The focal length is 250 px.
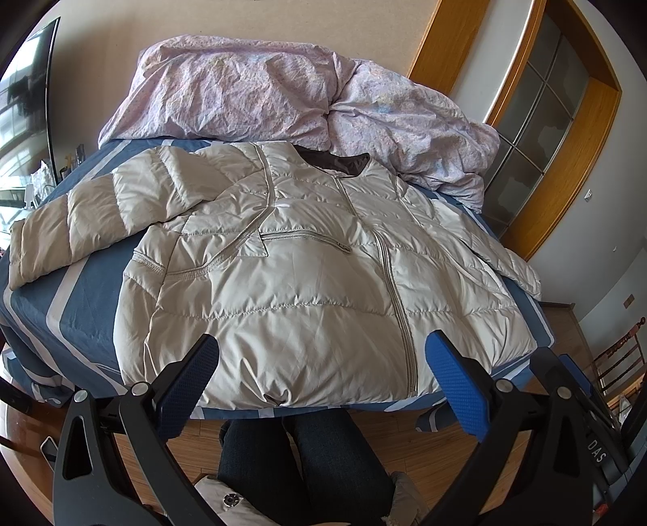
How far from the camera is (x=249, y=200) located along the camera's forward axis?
1.099 feet

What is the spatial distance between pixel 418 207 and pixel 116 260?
56.9 centimetres

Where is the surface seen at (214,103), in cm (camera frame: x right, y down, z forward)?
(-24.9, -36.7, 44.9)

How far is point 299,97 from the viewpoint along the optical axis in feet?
1.712

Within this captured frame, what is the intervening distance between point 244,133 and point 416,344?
0.546 metres

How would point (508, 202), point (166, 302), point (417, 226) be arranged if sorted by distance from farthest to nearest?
1. point (508, 202)
2. point (417, 226)
3. point (166, 302)

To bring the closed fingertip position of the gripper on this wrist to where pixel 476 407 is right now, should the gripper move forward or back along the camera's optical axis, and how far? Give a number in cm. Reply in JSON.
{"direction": "back", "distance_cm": 7.1}

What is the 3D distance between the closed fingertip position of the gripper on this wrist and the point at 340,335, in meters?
0.085

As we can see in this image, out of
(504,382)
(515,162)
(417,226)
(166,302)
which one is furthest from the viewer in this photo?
(515,162)

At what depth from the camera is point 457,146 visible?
62.7 centimetres

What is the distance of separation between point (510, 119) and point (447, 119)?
30.80 inches

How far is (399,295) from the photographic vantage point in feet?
0.968

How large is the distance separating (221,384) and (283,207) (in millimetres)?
227

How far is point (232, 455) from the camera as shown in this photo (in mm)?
311

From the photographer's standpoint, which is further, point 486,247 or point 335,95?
point 335,95

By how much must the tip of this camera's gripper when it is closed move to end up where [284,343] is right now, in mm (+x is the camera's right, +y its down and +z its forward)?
(-30, 29, 58)

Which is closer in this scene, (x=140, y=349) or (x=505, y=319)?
(x=140, y=349)

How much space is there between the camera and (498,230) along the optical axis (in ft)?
4.878

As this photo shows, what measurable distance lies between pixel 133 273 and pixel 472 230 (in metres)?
0.628

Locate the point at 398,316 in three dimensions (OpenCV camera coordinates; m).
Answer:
(0.087, 0.062, 0.273)

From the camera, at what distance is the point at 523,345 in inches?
10.73

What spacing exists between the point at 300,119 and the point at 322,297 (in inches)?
18.72

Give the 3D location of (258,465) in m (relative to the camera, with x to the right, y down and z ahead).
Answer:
(-0.105, 0.329, 0.296)

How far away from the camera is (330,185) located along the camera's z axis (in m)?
0.471

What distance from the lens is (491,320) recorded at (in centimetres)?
30.3

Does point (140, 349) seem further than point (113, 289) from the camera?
No

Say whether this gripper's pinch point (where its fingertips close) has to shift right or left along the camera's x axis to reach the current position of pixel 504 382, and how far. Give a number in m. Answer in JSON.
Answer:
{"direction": "right", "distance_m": 0.063}
